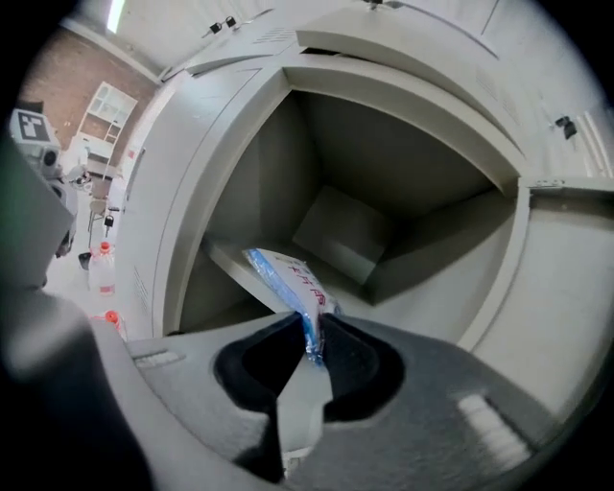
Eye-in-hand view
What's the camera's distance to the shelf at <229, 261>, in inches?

It's roughly 6.2 in from the lens.

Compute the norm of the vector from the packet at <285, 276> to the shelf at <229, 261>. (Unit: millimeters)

84 mm

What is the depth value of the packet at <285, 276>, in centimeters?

The packet at <285, 276> sits about 11.7 cm away.

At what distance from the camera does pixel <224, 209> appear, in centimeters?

18.5 cm or so.

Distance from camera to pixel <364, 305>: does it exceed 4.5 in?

Yep

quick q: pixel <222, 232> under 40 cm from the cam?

Yep

